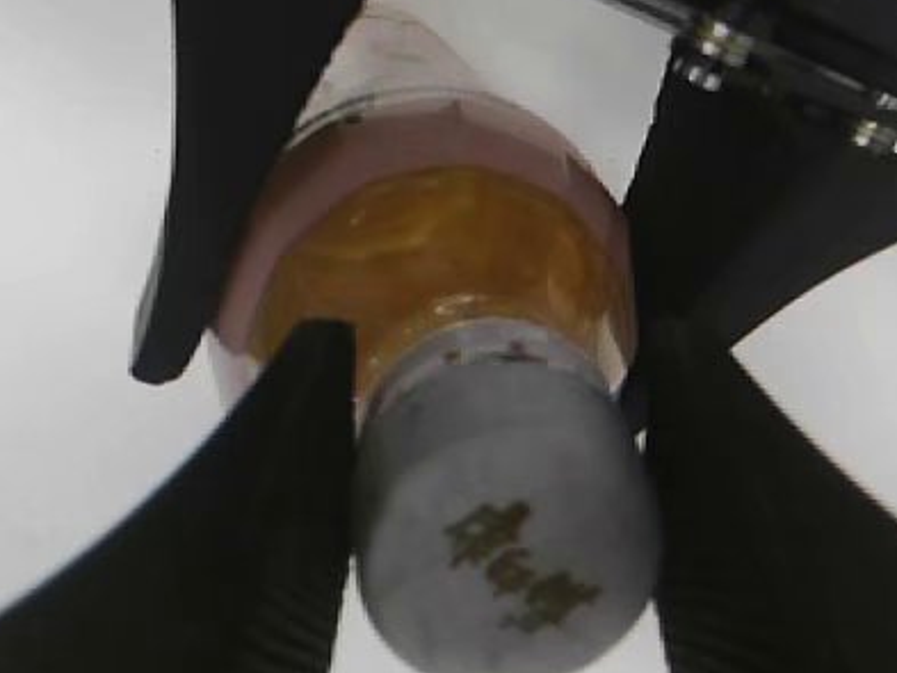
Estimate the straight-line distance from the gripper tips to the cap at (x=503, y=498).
around 1.9 centimetres
